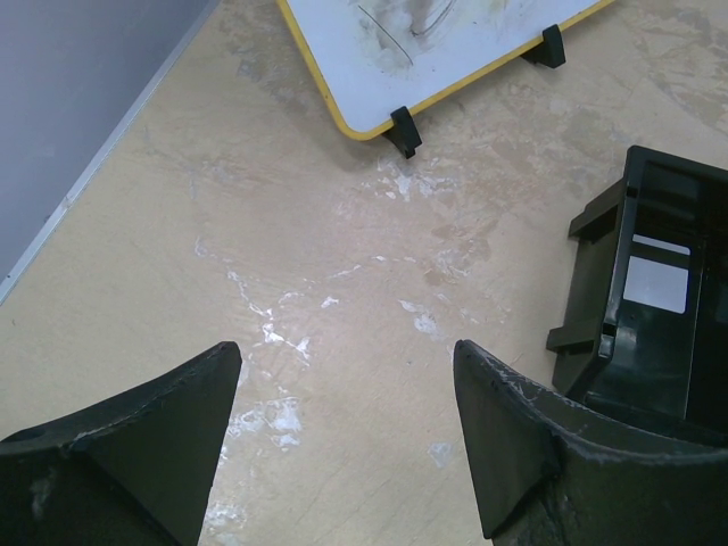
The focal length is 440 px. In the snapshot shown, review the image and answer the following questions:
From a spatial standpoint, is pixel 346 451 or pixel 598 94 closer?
pixel 346 451

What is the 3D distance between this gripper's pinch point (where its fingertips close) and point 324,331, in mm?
182

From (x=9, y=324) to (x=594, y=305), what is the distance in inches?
16.22

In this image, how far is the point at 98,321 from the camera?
0.326 meters

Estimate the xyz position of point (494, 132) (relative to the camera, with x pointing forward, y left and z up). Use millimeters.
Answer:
(368, -104, 120)

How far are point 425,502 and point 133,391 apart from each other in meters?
0.260

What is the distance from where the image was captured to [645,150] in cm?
27.9

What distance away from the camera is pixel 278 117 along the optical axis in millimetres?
367

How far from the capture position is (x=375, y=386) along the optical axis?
32.0cm

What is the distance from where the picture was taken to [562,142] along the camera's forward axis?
36.7cm

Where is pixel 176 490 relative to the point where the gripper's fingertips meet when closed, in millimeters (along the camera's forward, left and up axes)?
(-50, 35, -23)

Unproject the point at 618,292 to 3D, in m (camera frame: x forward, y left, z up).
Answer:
(0.258, -0.146, -0.009)

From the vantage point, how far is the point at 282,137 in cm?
36.3

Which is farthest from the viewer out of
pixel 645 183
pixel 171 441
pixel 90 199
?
pixel 90 199

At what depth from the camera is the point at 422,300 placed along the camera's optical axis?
334mm

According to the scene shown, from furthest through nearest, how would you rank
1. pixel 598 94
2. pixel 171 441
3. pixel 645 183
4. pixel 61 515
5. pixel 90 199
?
pixel 598 94, pixel 90 199, pixel 645 183, pixel 171 441, pixel 61 515

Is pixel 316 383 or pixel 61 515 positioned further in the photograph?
pixel 316 383

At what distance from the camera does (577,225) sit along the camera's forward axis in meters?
0.334

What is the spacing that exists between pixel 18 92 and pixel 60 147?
0.051 meters

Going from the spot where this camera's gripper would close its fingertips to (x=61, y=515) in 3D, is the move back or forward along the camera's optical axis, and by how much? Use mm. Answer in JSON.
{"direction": "back", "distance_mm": 87}

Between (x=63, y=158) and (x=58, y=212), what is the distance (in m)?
0.043

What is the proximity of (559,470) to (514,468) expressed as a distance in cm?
2.2

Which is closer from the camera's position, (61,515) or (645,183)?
(61,515)

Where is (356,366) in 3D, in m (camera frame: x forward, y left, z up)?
(0.322, 0.010, -0.065)

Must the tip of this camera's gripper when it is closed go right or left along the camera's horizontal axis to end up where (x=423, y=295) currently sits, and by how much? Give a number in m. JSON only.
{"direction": "right", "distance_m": 0.049}

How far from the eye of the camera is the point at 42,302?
0.329 meters

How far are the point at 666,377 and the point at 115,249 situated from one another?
426 millimetres
